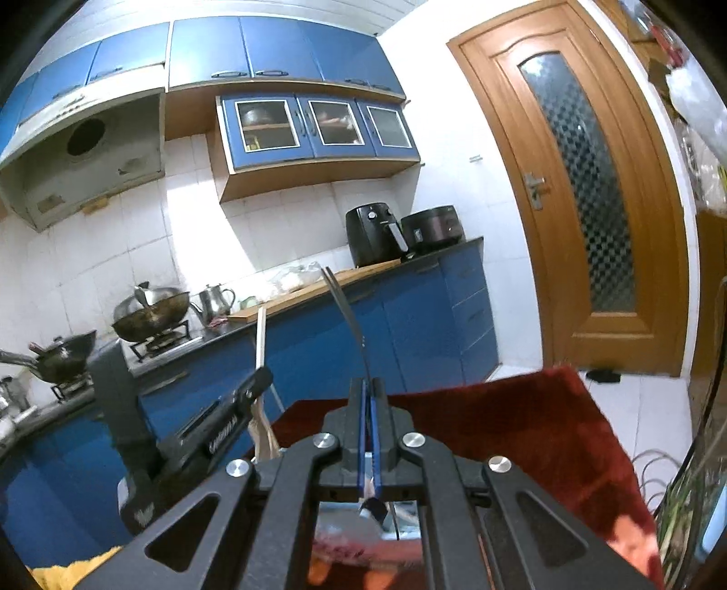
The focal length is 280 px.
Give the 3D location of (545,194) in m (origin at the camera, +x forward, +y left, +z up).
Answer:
(1.010, -0.843, 0.560)

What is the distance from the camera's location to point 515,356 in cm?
145.8

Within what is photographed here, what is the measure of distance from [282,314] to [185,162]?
962 mm

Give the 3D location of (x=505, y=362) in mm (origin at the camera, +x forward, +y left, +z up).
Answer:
(1529, -859, -289)

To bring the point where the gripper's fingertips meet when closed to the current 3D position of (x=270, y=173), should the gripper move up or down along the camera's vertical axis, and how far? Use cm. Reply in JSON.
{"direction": "up", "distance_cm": 62.0}

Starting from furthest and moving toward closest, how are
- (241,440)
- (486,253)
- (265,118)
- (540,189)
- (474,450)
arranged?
(486,253), (540,189), (265,118), (241,440), (474,450)

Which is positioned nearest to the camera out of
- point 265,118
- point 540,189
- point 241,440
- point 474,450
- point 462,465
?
point 462,465

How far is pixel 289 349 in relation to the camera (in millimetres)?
786

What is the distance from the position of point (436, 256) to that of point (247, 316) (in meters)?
0.815

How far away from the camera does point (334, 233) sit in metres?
1.449

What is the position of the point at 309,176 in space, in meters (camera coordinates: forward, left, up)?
(1.214, 0.265, 0.669)

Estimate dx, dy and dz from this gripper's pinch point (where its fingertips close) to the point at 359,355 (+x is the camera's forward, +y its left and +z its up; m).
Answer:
(0.803, 0.019, -0.099)

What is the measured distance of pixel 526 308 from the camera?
1319mm

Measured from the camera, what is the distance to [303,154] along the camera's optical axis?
39.31 inches

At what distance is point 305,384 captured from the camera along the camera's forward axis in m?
0.814

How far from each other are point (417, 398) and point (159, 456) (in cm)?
42.7

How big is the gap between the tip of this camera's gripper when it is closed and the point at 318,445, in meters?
0.055

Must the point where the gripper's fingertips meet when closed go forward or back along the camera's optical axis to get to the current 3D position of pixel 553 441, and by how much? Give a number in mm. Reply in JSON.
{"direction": "forward", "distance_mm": 124}

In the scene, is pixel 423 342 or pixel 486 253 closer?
pixel 423 342

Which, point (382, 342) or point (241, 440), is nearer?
point (241, 440)

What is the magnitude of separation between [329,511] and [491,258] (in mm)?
1477

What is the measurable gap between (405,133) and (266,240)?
101.0 centimetres

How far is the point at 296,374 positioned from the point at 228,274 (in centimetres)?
62.9

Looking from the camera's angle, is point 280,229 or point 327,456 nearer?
point 327,456

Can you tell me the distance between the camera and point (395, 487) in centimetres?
6.6

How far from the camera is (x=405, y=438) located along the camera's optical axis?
3.12 inches

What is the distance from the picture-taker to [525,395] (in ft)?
1.189
